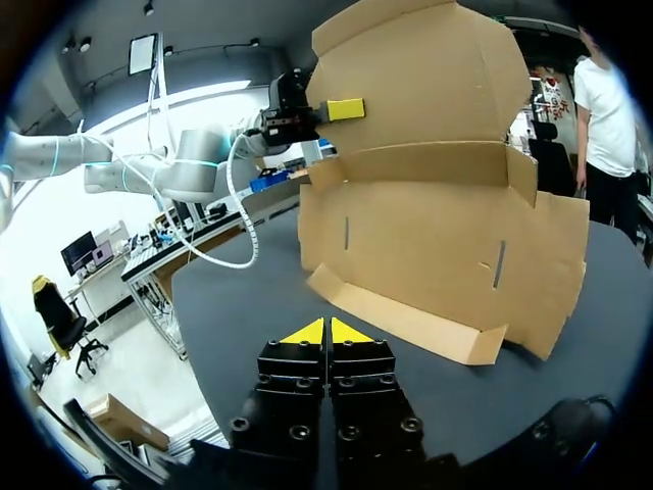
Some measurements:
Operator: What's the range from the camera to the spot at pixel (x=265, y=332)? Use a full sentence.
Robot: The camera sees the spot at pixel (x=265, y=332) at a depth of 0.257 m.
Operator: Measure the spot at pixel (x=248, y=177) to the spot at pixel (x=265, y=332), straight line. Use a full sentence.
Robot: The distance from the spot at pixel (x=248, y=177) to the spot at pixel (x=265, y=332) is 3.061 m.
Operator: Estimate the true distance between the spot at pixel (x=268, y=177) and the spot at pixel (x=278, y=298). Use a full sentence.
Robot: In the real scene, the spot at pixel (x=268, y=177) and the spot at pixel (x=278, y=298) are separated by 2.111 m, point to point.
Operator: How far from the spot at pixel (x=266, y=198) is the spot at pixel (x=419, y=204)? Use a full sentence.
Robot: distance from the spot at pixel (x=419, y=204) to the spot at pixel (x=266, y=198) is roughly 1.779 m
Operator: Of the spot at pixel (x=298, y=120) and the spot at pixel (x=278, y=298), is the latter farther from the camera? Return a boolean.
Robot: True
Operator: please estimate depth for the spot at pixel (x=248, y=177)
Use a full sentence.
Robot: From the lens, the spot at pixel (x=248, y=177) is about 2.892 m away.
Operator: the depth at the spot at pixel (x=419, y=204)? Use a full sentence.
Robot: The spot at pixel (x=419, y=204) is at a depth of 0.203 m.
Operator: What's the z-distance of the spot at pixel (x=266, y=198) from the camera? Use a full sentence.
Robot: In this image, the depth of the spot at pixel (x=266, y=198) is roughly 1.822 m.
